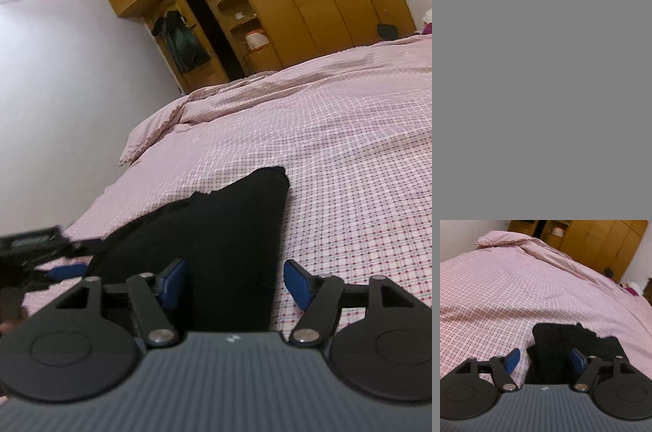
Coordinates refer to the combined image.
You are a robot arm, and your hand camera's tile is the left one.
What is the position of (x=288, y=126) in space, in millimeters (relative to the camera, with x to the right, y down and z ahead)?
(136, -169, 431)

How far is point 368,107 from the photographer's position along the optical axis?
336mm

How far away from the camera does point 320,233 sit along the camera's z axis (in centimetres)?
20.0

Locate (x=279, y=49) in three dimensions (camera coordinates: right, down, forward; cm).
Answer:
(63.9, -174.6, 208.8)

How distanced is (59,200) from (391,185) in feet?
6.127

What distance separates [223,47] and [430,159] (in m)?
3.237

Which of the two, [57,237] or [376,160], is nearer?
[57,237]

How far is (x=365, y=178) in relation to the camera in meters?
0.223

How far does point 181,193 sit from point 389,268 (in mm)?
331

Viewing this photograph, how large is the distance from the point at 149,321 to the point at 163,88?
3308 millimetres

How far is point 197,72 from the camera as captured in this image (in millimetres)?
2777

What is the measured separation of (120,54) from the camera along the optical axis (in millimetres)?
2194

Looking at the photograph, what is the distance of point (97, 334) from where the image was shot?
0.054 meters

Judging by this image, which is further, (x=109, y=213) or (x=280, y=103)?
(x=280, y=103)

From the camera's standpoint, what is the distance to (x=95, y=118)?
190.2 cm

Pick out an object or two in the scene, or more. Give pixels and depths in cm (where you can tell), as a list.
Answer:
- black garment (216, 246)
- pale lidded pot (257, 37): 217.1 cm

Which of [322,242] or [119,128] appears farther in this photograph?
[119,128]

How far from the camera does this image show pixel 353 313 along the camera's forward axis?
0.384ft
